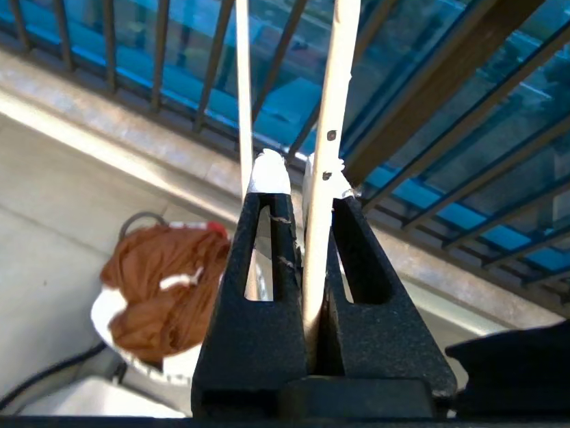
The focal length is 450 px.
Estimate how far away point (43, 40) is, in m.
1.20
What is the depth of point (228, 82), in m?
1.05
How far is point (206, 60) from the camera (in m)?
1.02
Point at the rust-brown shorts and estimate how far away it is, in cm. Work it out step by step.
Location: (159, 291)
Endpoints: (138, 357), (174, 228)
Span in pixels = sqrt((174 - 138)**2 + (357 - 228)**2) = 134 px
Real span ~ 27.9 cm
Depth = focal length * real span / span in pixels = 450 * 27.9 / 134 = 93.7 cm
